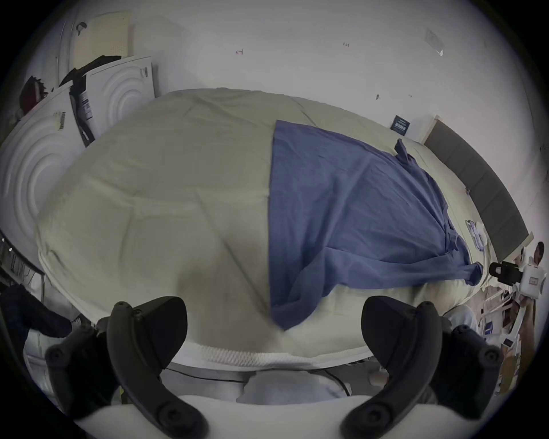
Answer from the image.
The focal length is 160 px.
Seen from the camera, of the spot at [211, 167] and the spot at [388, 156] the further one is the spot at [388, 156].
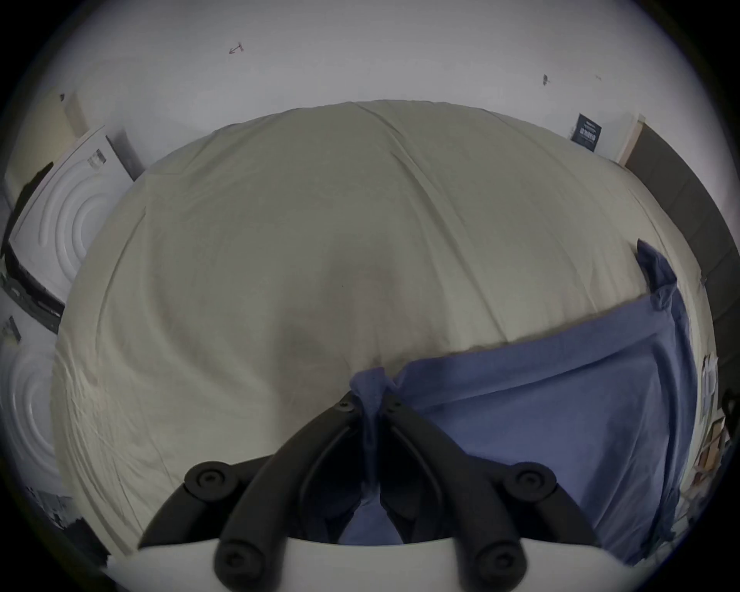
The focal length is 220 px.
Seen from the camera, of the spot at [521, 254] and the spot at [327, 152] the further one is the spot at [327, 152].
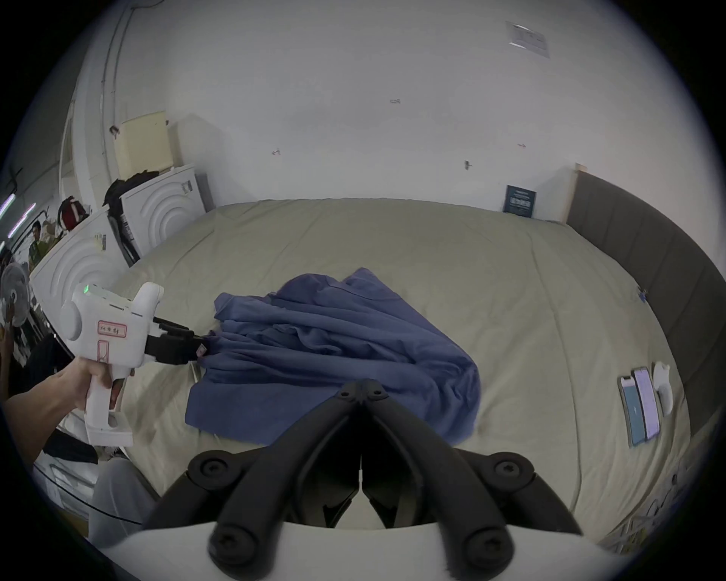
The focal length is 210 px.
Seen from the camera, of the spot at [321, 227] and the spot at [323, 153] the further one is the spot at [323, 153].
